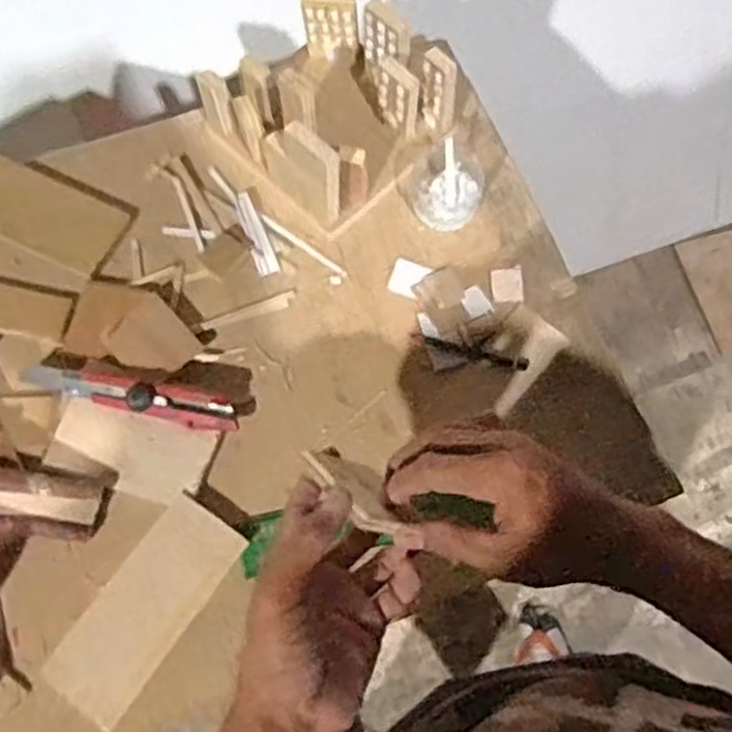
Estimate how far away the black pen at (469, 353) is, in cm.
69.7
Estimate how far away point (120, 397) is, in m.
0.630
